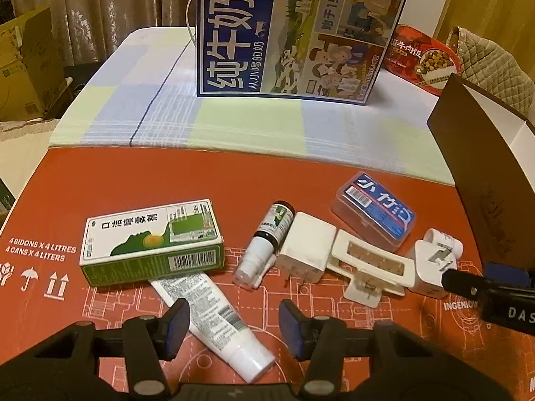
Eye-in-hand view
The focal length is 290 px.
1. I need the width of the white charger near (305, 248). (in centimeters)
About 4.0 cm, judging by the image.
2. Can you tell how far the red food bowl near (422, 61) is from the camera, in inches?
18.3 in.
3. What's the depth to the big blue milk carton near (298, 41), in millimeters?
I'd estimate 320 mm.
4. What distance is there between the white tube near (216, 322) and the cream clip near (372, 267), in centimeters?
Somewhere around 13.9 cm.
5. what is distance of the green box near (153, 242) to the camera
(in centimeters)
It's 21.7 cm away.
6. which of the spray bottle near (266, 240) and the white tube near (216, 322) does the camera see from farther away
The spray bottle is the more distant one.
